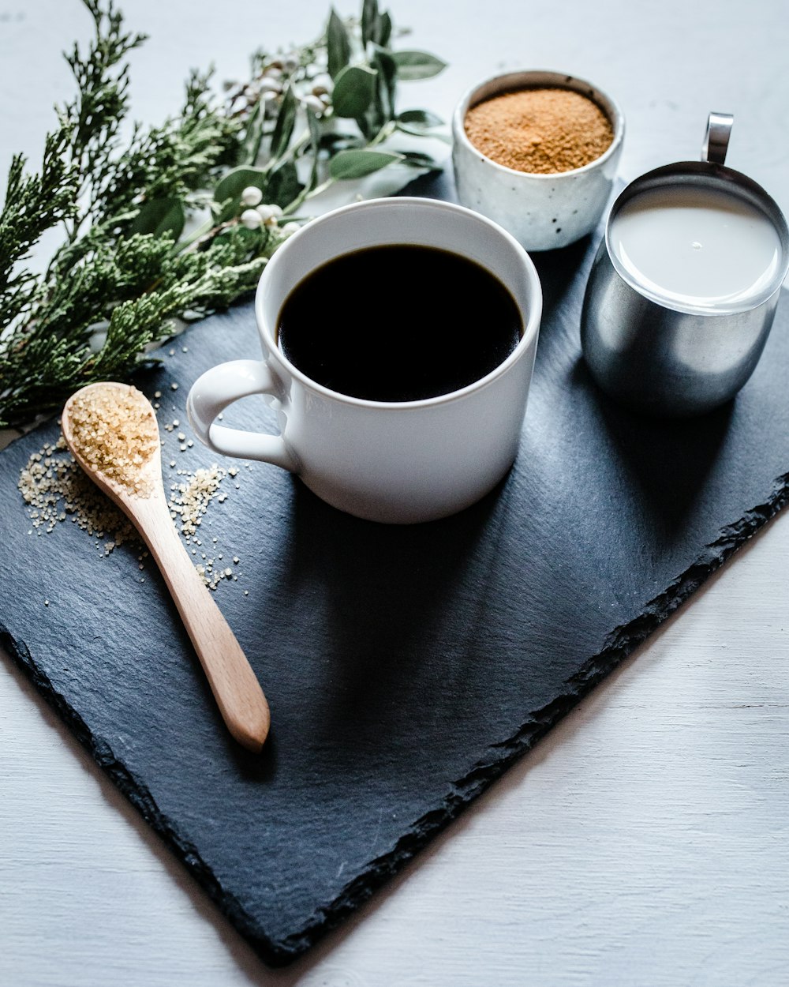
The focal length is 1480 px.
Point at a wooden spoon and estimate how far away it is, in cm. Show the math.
Position in the image: (177, 572)
Edges: (85, 389), (263, 741)
Size in the image = √((263 - 85)² + (741 - 389)²) = 394 px
Physical size ≈ 11.9 cm
Distance = focal length · physical size / size in the image = 1480 · 11.9 / 394 = 44.7 cm
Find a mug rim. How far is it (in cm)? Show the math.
Position in the image: (398, 204)
Edges: (255, 306), (540, 296)
Size in the image = √((540 - 255)² + (306 - 296)²) = 285 px
Physical size ≈ 8.4 cm
Distance = focal length · physical size / size in the image = 1480 · 8.4 / 285 = 43.6 cm
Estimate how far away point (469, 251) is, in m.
0.464
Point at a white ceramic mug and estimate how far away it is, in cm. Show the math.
Position in the image: (379, 431)
Edges: (304, 482), (497, 227)
Size in the image = √((497 - 304)² + (482 - 227)²) = 320 px
Physical size ≈ 9.6 cm
Distance = focal length · physical size / size in the image = 1480 · 9.6 / 320 = 44.4 cm
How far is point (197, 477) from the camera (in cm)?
48.1
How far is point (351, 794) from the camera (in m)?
0.424
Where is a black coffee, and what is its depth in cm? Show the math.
Position in the image: (398, 324)
Edges: (277, 328), (521, 320)
Size in the image = √((521 - 277)² + (328 - 320)²) = 244 px
Physical size ≈ 7.6 cm
Distance = focal length · physical size / size in the image = 1480 · 7.6 / 244 = 46.1 cm
